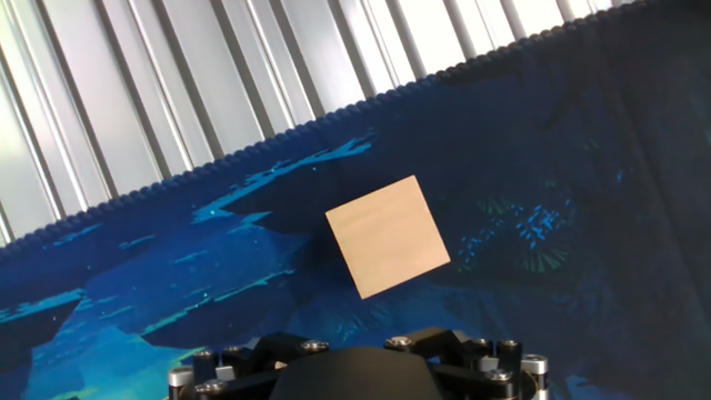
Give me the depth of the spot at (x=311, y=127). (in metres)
0.371

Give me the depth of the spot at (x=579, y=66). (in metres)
0.379

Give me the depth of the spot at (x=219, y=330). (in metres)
0.365

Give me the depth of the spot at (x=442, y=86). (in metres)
0.375

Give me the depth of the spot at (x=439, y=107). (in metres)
0.374

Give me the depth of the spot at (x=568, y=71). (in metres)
0.379

